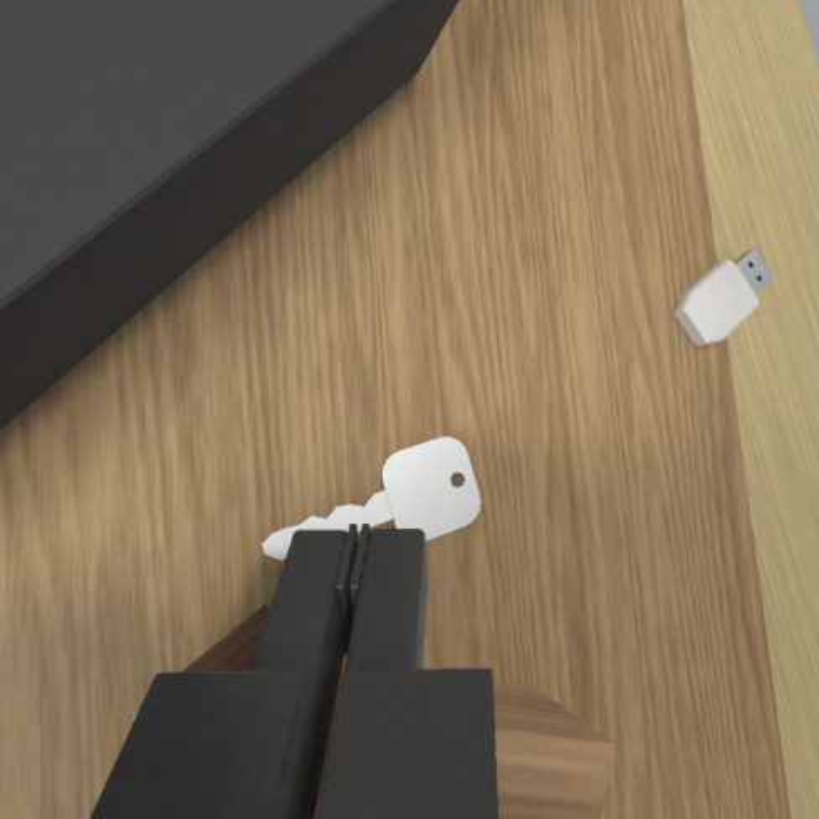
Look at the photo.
Gripper-frame vertical error to the plug? Reply in plain English.

You need 9 mm up.

Tool tip moves 130 mm along its heading. Still short of the plug afterwards? (yes/no)

no

In this image, how far are the gripper's fingertips from the cube at pixel [547, 759]? Reply in plain English.

My estimate: 61 mm.

How far in front of the end effector tip, along its axis, is the surface at [584, 76]? Reply in plain English.

135 mm from the fingertips.

remaining TCP advance to the key? Reply in plain English.

Roughly 41 mm ahead of the tips.

Could you tell me the side and height adjustment to line the gripper up with the surface at [208, 635]? Reply in plain English.

Just 39 mm left and 36 mm down.

